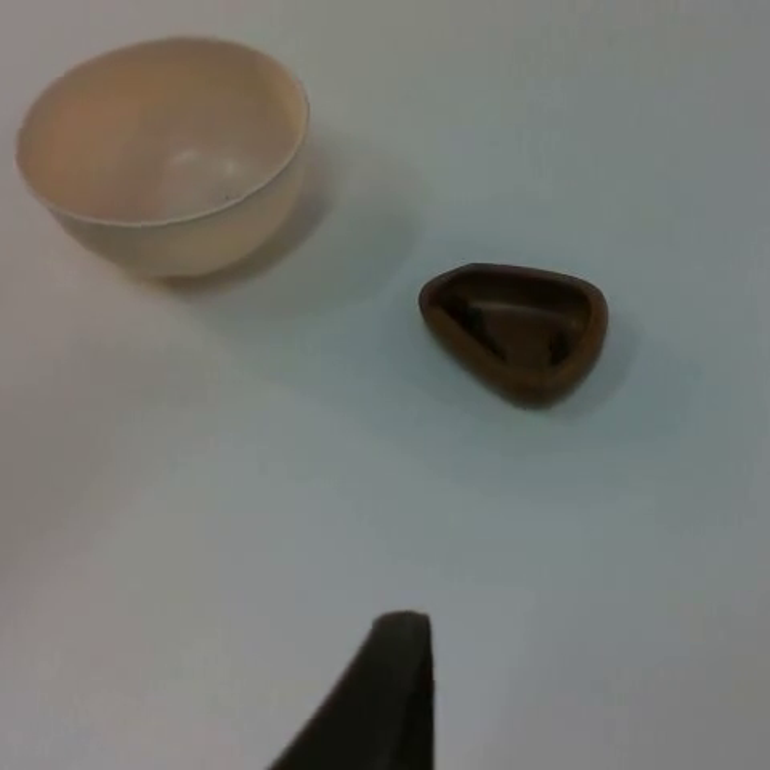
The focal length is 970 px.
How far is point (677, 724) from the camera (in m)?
0.377
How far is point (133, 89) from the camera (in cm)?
53.5
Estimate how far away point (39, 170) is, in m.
0.489
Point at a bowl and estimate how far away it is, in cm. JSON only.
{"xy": [159, 148], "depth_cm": 55.4}
